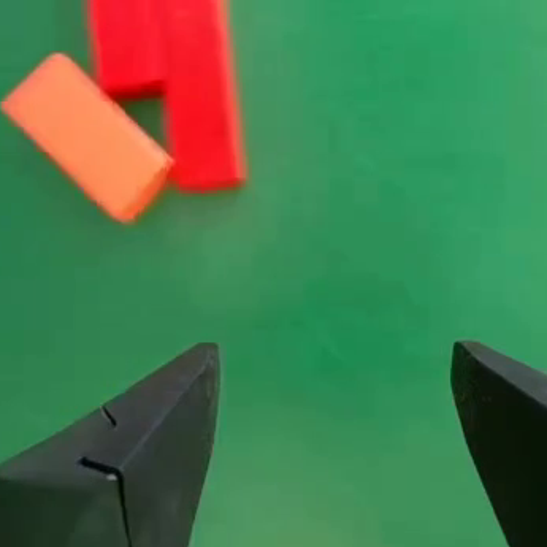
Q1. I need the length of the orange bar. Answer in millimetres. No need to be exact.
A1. 70mm

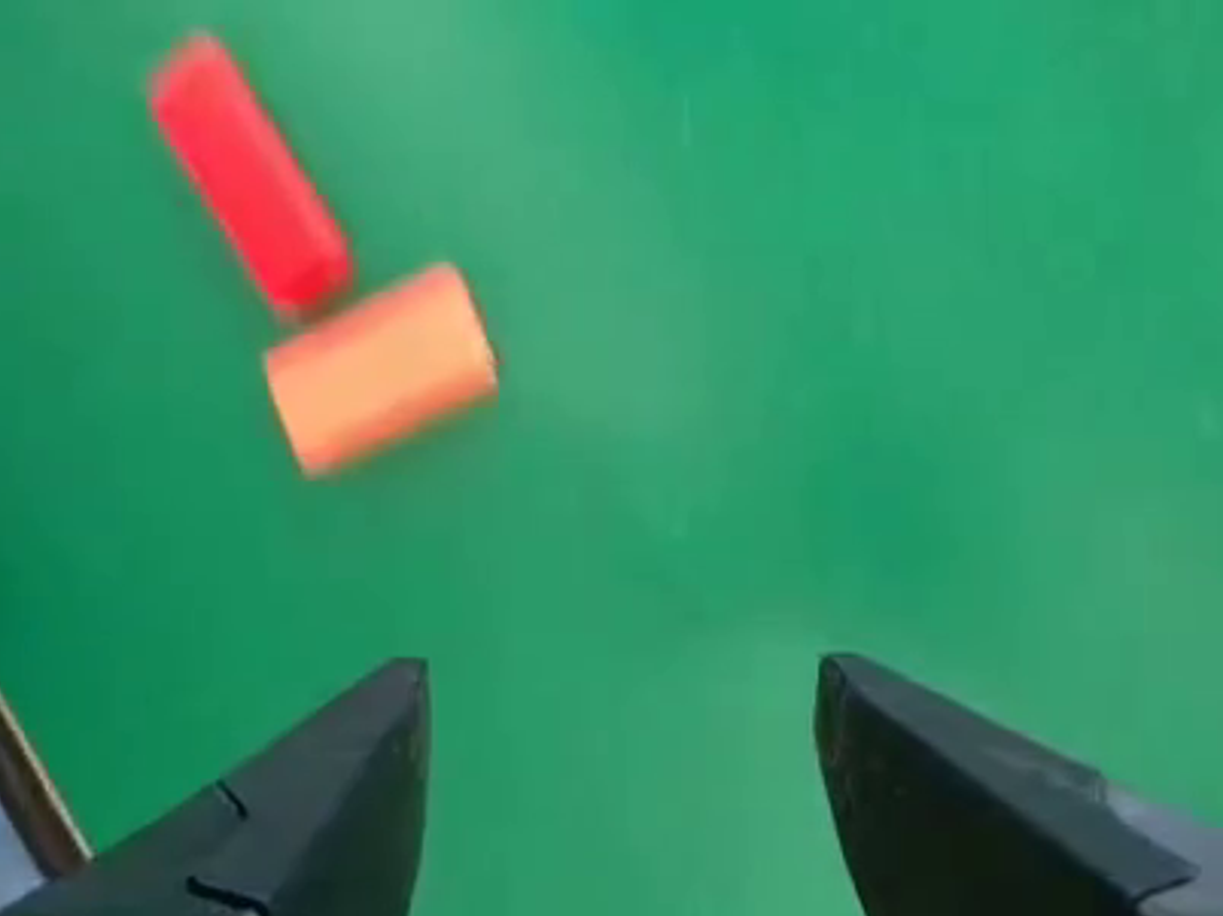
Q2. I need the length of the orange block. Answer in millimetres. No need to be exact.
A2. 71mm

